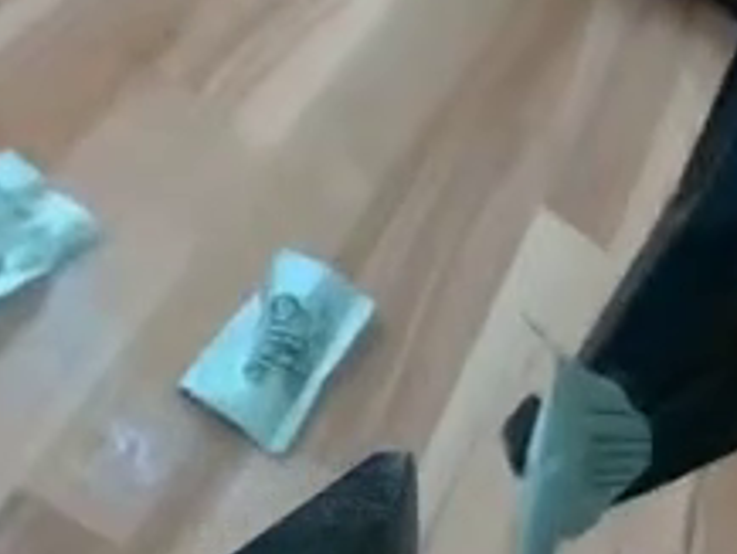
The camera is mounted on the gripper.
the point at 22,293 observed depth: 29.9 cm
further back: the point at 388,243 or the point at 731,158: the point at 388,243
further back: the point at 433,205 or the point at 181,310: the point at 433,205
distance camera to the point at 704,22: 52.7 cm
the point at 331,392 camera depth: 32.3 cm
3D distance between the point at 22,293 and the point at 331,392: 8.7 cm
